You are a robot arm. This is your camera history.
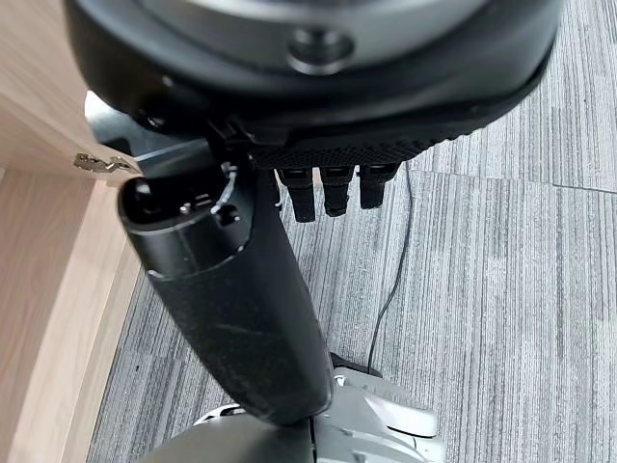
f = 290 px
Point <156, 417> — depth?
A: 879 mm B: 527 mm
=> B
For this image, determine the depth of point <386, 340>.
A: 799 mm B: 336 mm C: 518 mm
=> C
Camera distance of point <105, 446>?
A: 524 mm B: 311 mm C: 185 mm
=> A
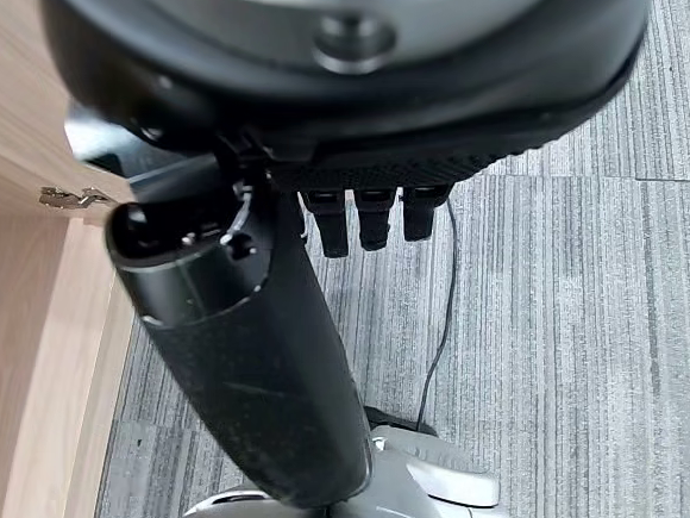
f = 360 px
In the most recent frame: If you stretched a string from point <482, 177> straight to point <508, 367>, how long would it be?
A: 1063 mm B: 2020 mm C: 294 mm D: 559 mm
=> C
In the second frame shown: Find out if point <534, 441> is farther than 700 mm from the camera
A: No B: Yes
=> A
